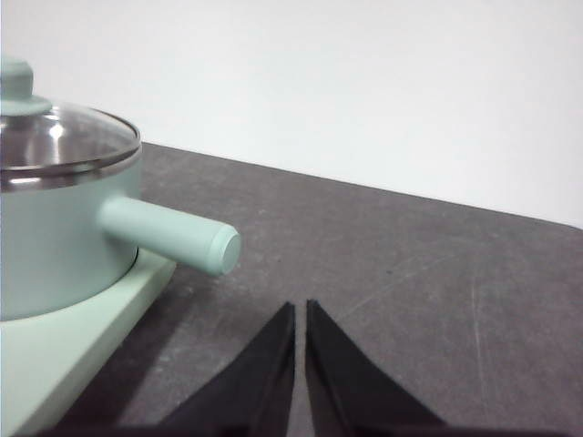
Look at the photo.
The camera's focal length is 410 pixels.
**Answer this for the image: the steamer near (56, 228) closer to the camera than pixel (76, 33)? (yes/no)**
yes

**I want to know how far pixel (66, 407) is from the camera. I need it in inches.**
Looks like 8.6 in.

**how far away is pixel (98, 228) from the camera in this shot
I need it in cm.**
Pixel (98, 228) sits about 24.8 cm away.

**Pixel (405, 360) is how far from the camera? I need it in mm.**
Maybe 340 mm.

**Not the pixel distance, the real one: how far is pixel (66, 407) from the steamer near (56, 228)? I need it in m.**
Somewhere around 0.096 m.

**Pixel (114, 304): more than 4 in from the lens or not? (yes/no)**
yes

